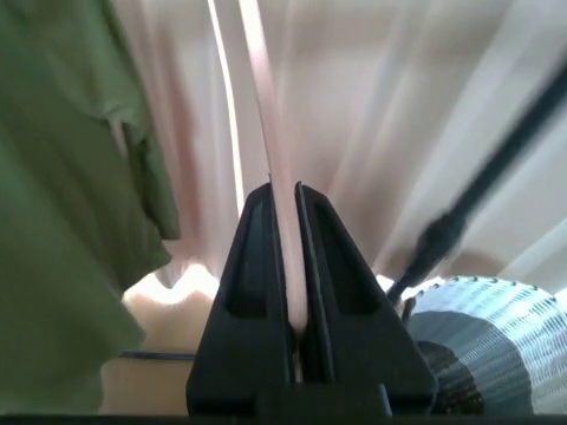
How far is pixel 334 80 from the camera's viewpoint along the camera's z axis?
20.39 inches

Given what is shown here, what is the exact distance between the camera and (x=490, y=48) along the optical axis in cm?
51.3

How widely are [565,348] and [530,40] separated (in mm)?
533

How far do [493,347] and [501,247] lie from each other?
0.944 feet

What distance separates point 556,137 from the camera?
2.272 ft

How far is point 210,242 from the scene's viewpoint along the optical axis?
86.4 centimetres

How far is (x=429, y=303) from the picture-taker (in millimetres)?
793

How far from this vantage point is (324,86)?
526 millimetres

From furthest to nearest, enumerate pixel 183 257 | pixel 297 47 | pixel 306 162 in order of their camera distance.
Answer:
1. pixel 183 257
2. pixel 306 162
3. pixel 297 47

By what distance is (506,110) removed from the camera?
0.616 meters

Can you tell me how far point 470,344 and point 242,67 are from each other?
77.0cm

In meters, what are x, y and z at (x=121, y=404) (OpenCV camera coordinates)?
(-0.370, 0.438, 0.841)

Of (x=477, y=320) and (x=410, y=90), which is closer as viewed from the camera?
(x=410, y=90)

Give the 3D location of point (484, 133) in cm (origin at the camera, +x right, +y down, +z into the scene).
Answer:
(33.3, -13.0, 65.7)

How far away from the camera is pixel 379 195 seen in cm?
77.9

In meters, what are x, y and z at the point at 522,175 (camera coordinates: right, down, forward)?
(0.470, -0.073, 0.782)

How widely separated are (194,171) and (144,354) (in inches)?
20.00

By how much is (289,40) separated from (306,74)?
5.7 cm

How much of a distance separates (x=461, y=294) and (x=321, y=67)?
0.520 metres

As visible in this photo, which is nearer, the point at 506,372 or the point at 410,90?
the point at 410,90

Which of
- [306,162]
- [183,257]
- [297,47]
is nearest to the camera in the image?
[297,47]

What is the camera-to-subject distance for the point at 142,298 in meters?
0.965
